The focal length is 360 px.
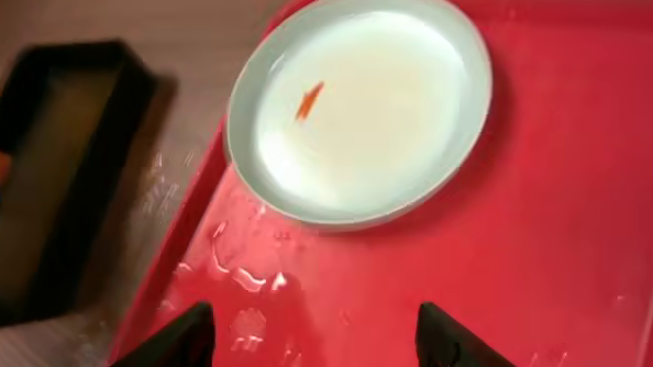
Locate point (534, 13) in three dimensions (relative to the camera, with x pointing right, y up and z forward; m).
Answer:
(0.137, 0.111, 0.237)

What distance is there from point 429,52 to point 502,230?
128 millimetres

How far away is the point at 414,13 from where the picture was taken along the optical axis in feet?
0.839

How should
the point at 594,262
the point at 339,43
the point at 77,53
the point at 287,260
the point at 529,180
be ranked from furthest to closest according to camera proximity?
the point at 77,53
the point at 339,43
the point at 287,260
the point at 529,180
the point at 594,262

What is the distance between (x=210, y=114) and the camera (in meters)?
0.316

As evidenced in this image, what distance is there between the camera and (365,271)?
223 millimetres

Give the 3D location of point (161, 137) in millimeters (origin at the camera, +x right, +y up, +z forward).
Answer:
(-154, 42, 327)

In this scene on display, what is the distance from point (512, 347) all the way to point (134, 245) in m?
0.283

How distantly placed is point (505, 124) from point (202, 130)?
238mm

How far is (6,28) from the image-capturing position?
1.699 feet

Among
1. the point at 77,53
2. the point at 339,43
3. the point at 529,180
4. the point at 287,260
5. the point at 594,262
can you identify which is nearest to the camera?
the point at 594,262

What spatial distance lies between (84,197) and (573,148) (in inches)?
14.27

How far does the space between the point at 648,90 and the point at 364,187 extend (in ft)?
0.552

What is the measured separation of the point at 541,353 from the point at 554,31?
196mm

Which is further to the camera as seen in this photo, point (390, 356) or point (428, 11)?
point (428, 11)

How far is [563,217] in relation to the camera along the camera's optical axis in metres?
0.198

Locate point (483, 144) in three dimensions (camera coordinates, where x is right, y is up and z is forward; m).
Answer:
(0.098, 0.024, 0.225)

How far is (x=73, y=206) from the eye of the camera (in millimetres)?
289

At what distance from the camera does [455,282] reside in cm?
20.4

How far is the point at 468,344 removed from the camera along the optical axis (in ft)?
0.227

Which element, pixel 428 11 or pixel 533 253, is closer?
pixel 533 253

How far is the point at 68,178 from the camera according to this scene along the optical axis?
0.348m

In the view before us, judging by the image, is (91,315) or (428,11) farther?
(91,315)
